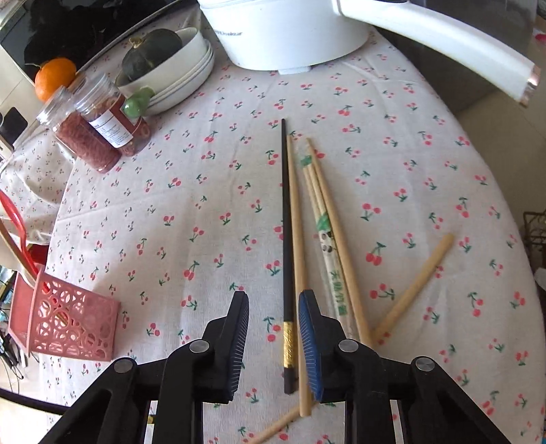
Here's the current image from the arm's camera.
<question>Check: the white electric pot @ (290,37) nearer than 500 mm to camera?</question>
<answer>Yes.</answer>
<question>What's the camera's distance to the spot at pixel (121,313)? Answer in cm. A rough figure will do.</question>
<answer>Around 21 cm.</answer>
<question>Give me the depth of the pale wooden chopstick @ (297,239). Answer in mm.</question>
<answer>I'd estimate 190 mm.</answer>
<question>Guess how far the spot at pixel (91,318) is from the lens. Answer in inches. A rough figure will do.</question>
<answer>It's roughly 7 in from the lens.</answer>
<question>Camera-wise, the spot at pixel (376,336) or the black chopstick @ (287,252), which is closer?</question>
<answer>It looks like the spot at pixel (376,336) is nearer.</answer>
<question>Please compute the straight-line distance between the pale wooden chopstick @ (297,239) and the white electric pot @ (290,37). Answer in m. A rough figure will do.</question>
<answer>Straight line: 0.23 m.</answer>
